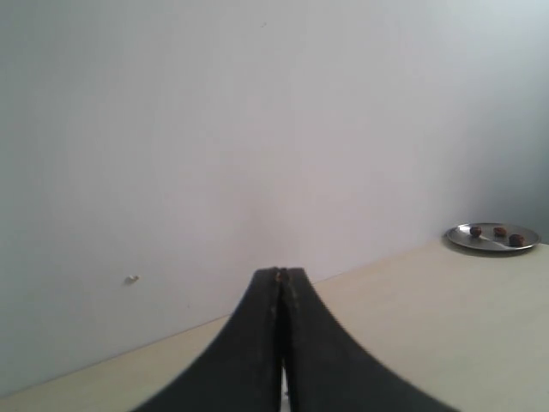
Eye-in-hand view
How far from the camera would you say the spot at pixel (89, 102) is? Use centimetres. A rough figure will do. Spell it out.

sixty-two centimetres

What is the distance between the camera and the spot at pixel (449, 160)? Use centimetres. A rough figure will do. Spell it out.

one hundred six centimetres

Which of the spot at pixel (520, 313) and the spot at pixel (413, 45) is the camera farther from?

the spot at pixel (413, 45)

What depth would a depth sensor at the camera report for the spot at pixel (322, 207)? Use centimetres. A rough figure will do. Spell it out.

eighty-eight centimetres

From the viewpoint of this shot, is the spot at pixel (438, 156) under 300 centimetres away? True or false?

true

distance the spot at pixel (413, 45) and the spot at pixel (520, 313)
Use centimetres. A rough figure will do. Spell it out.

fifty-seven centimetres

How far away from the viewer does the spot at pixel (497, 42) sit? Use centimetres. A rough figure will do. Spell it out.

one hundred seven centimetres

